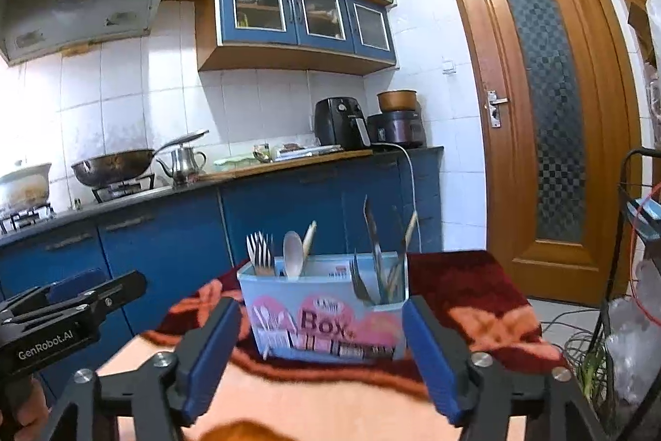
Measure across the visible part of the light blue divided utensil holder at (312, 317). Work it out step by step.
Actual span ≈ 12.9 cm
Opposite edges: (321, 255), (325, 362)
Span in the image = √((325 - 321)² + (362 - 255)²) = 107 px
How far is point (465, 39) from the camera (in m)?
1.20
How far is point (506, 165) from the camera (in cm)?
119.3
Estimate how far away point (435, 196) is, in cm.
157.5
